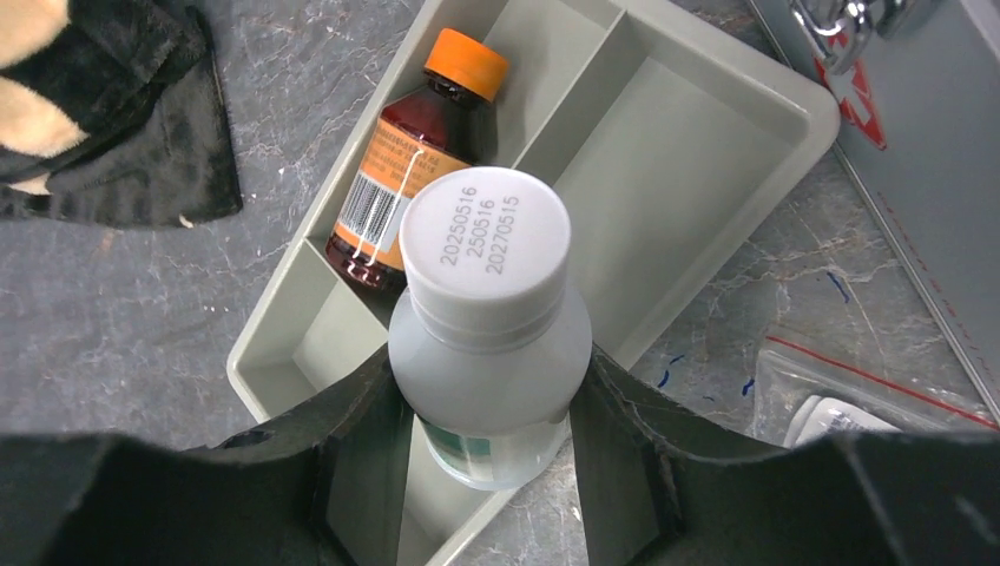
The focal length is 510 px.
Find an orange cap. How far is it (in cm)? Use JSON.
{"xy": [464, 59], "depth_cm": 18.0}
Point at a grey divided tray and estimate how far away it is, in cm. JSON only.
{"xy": [671, 130], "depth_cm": 18.2}
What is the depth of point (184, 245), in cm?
32.4
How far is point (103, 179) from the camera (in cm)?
34.0
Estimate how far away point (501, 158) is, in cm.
21.5
